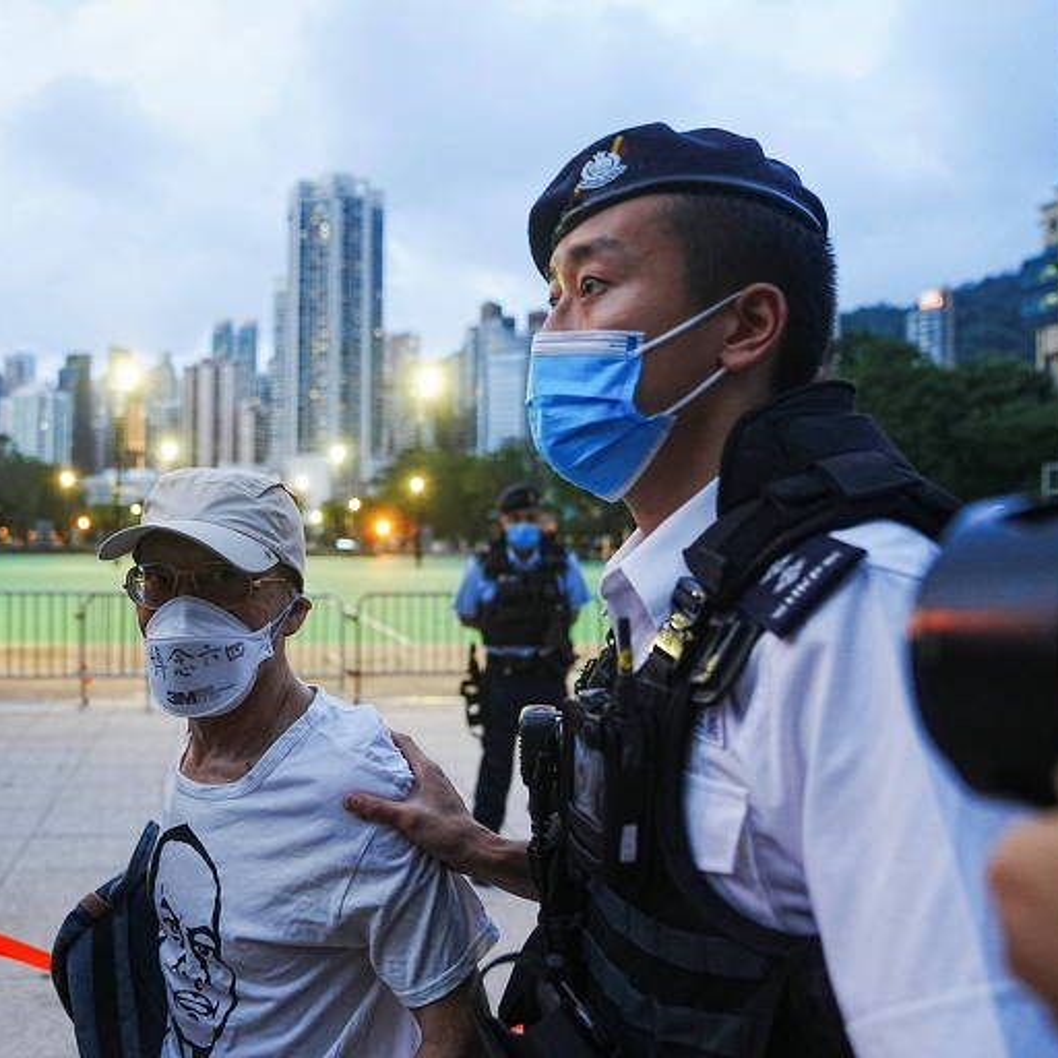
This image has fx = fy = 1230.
**Question:** what is distance of the beige baseball cap at <222, 517> to the camera
I need it in centimeters. Number only.
**Answer:** 129.6

**Question:** Report the depth value at the blue surgical mask at <600, 403>. I need it in centimeters. Number only.
**Answer:** 99.9

**Question:** How far from the eyeglasses at <197, 581> is the blue surgical mask at <600, 403>? I need it in centimeters. Number only.
**Answer:** 52.6

**Question:** Which is the closer of the two, the eyeglasses or the black police cap at <662, 174>?
**Answer:** black police cap

